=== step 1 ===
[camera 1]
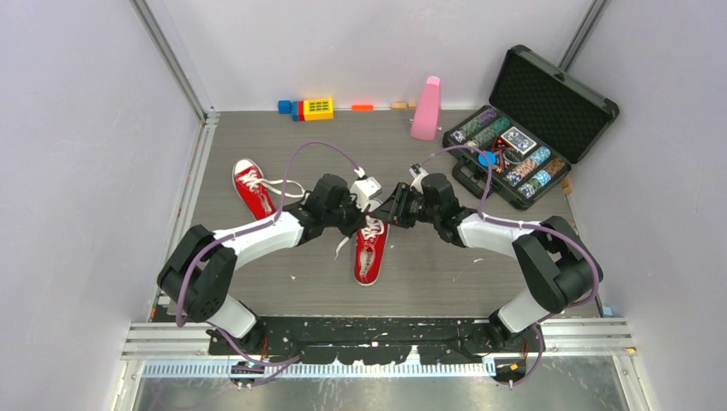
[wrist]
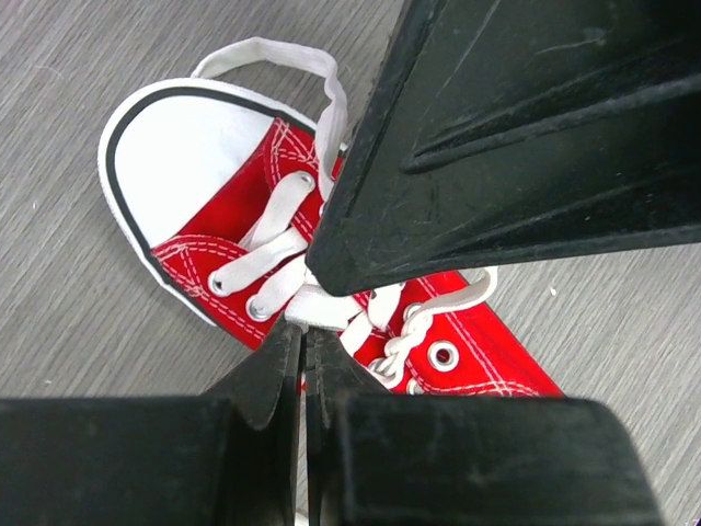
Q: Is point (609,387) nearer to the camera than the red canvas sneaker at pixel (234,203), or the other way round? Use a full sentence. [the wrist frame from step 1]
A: Out of the red canvas sneaker at pixel (234,203) and point (609,387), closest to the camera is the red canvas sneaker at pixel (234,203).
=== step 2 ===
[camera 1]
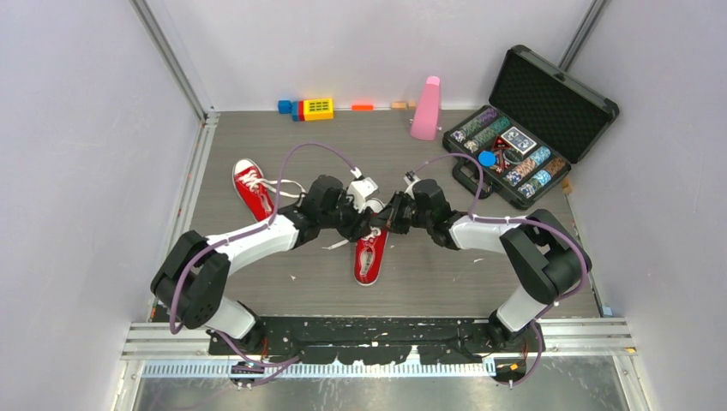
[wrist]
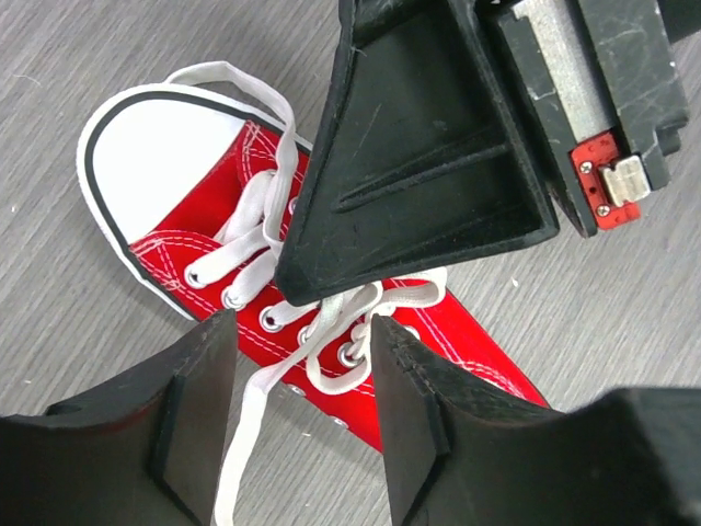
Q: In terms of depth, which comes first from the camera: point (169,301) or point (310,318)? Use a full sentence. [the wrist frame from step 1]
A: Out of point (169,301) and point (310,318), closest to the camera is point (310,318).
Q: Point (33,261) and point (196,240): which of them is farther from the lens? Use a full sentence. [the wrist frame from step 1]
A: Of point (33,261) and point (196,240), the one with the larger depth is point (33,261).
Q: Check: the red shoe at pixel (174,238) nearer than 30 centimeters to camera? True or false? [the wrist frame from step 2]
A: True
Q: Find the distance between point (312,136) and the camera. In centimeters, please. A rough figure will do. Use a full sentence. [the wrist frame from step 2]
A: The distance between the lens and point (312,136) is 23 centimeters.
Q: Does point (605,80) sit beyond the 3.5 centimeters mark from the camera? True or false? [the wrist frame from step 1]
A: True
